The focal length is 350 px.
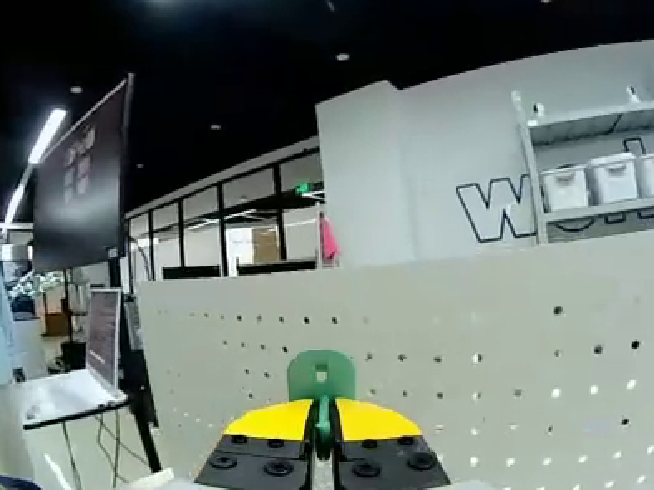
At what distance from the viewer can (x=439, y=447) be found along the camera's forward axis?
0.207m

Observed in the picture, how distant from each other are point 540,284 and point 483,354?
0.179 feet

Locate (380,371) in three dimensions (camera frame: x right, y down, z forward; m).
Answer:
(0.038, 0.088, 0.233)

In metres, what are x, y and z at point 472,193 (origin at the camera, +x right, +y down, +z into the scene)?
(1.109, -0.386, 2.501)

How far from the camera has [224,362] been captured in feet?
1.065

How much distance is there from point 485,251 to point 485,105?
114.8 centimetres

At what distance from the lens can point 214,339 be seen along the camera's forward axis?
0.333m

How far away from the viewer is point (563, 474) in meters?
0.155

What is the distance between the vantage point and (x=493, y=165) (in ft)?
7.884

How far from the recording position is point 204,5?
5.809ft

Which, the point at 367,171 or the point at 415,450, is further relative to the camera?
the point at 367,171

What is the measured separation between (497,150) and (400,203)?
87.1 cm

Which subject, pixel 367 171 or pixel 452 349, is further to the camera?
pixel 367 171

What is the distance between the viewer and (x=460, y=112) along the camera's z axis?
253.0 cm

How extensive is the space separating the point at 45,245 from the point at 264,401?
84.0cm

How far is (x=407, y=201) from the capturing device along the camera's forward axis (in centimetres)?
267.0

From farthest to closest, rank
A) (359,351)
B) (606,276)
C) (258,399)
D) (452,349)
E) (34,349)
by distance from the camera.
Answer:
(34,349), (258,399), (359,351), (452,349), (606,276)

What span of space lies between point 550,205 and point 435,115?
4.310ft

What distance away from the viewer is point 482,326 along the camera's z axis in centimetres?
19.5

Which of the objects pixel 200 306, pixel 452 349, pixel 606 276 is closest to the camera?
pixel 606 276

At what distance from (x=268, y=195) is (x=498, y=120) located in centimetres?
277.7

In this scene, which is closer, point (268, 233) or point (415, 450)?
point (415, 450)

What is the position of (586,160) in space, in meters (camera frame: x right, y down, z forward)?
(1.844, -0.582, 1.934)
